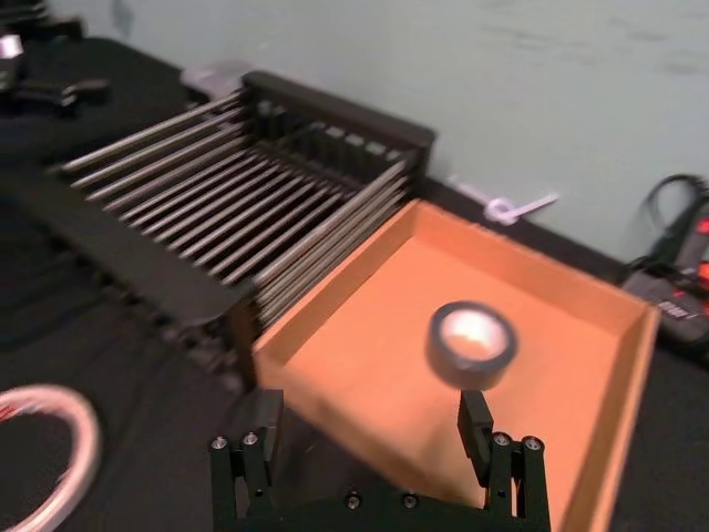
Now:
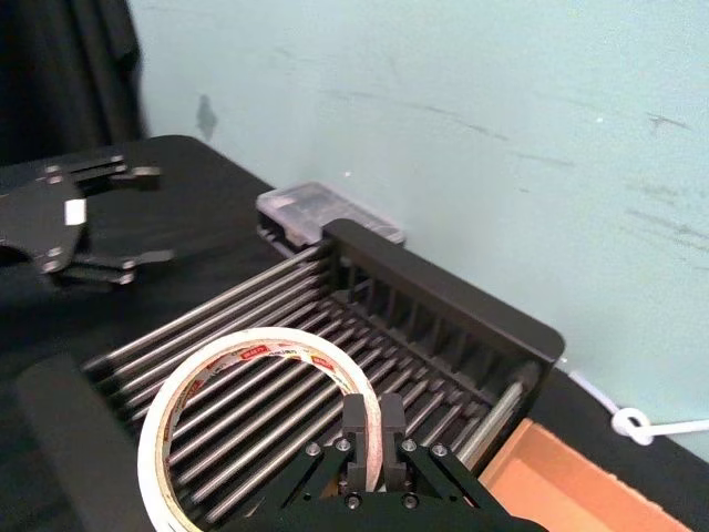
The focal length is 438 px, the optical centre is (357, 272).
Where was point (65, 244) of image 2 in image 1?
[10, 70]
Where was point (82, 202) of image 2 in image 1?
[16, 36]
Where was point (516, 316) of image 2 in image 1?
[401, 121]
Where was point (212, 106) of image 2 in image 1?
[126, 2]
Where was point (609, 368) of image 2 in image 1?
[484, 171]
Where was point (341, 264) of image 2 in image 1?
[261, 113]
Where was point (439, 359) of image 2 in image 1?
[349, 176]
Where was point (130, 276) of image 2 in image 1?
[71, 98]
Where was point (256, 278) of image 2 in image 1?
[185, 115]
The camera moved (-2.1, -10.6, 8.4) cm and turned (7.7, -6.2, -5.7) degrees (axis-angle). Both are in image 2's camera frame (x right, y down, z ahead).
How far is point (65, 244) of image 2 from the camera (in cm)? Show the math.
Match in image 1: (10, 70)
Lens distortion: small
With the camera's turn undone = (10, 70) rotated by (-7.7, 6.2, 5.7) degrees = (112, 122)
Disparity in y = 122 - 244 = -122 px
Pixels from centre = 122 - 272 = -150 px
Depth = (focal length * move down - pixels from centre * move ahead) / disparity = (438 * (-10.6) - (-150) * 8.4) / (-122) = (-4642.8 - (-1260)) / (-122) = -3382.8 / (-122) = 27.7 cm
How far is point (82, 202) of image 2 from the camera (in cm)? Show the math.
Match in image 1: (16, 36)
Lens distortion: small
With the camera's turn undone = (16, 36) rotated by (-7.7, 6.2, 5.7) degrees = (122, 94)
Disparity in y = 94 - 202 = -108 px
Pixels from centre = 94 - 272 = -178 px
Depth = (focal length * move down - pixels from centre * move ahead) / disparity = (438 * (-10.6) - (-178) * 8.4) / (-108) = (-4642.8 - (-1495.2)) / (-108) = -3147.6 / (-108) = 29.1 cm
